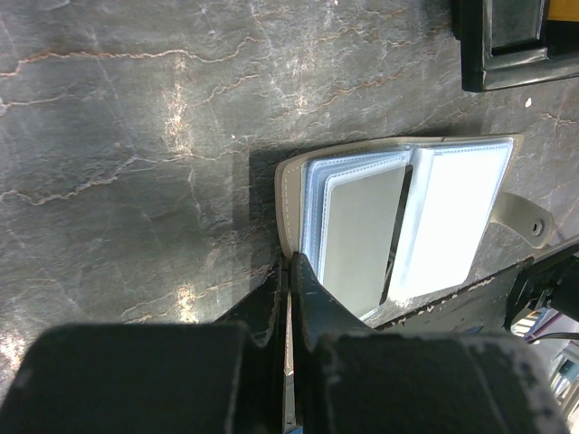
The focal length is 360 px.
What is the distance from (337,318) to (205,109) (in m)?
0.079

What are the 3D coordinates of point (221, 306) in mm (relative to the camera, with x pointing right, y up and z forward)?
(-33, -39, 156)

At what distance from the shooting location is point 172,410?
2.9cm

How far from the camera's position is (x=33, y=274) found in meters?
0.108

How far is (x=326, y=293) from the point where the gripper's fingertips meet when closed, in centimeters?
4.9

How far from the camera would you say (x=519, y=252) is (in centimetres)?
33.9

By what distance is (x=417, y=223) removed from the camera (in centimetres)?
18.7

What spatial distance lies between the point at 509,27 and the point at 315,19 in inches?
2.66

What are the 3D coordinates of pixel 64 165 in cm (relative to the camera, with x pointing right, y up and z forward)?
(-6.6, 1.5, 10.1)

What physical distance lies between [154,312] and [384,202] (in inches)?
4.38

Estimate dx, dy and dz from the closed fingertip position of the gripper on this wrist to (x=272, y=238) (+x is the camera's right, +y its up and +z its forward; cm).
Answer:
(-0.8, 1.1, 0.7)

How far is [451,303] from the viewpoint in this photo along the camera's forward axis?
29.5cm

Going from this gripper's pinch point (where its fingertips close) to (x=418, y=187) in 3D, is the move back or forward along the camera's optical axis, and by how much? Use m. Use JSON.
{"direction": "forward", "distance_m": 0.026}

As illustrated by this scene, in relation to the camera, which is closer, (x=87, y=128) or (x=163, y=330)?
(x=163, y=330)

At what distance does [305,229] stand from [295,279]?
38 millimetres

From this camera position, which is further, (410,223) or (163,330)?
(410,223)

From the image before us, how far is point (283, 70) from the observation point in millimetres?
126

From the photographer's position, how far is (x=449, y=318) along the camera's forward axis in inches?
11.97

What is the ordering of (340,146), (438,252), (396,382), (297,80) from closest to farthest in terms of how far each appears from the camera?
1. (396,382)
2. (297,80)
3. (340,146)
4. (438,252)

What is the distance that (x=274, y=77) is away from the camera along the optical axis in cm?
12.5

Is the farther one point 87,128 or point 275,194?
point 275,194

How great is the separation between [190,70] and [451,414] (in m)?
0.111

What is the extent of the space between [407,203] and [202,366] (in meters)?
0.163

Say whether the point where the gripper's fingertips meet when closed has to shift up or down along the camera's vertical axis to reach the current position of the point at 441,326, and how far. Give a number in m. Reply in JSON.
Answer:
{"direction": "down", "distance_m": 0.074}

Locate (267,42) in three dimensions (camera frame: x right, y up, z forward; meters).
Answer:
(-0.009, 0.059, 0.119)

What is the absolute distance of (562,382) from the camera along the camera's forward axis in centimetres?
83.3

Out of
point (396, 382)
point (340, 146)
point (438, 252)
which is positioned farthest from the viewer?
point (438, 252)
